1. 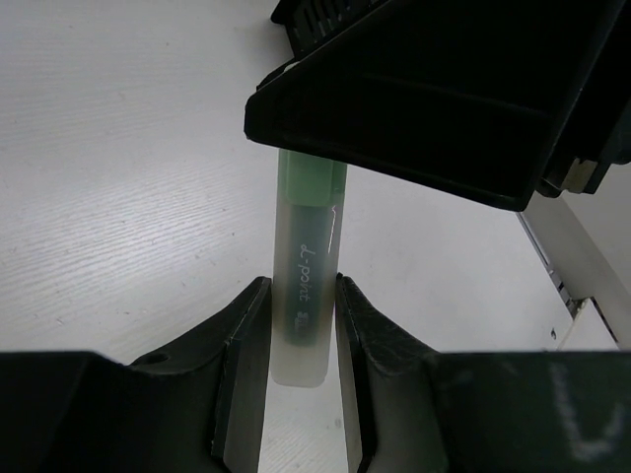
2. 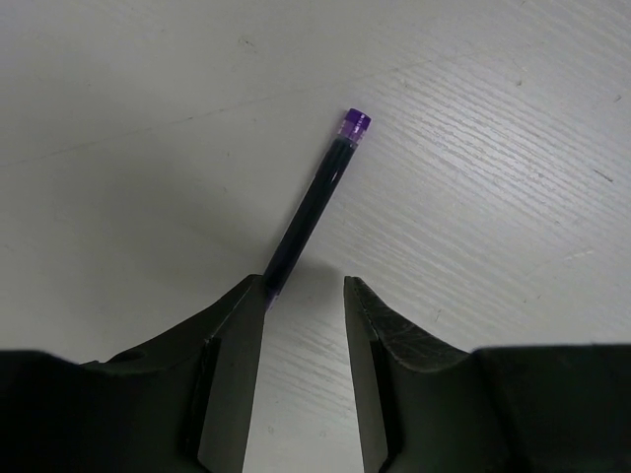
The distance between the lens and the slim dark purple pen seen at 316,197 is 0.15 m.
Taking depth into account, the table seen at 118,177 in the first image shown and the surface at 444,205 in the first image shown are 0.39 m apart.
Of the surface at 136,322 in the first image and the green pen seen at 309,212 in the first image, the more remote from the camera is the surface at 136,322 in the first image.
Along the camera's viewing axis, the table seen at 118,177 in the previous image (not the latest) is 0.29 m out.
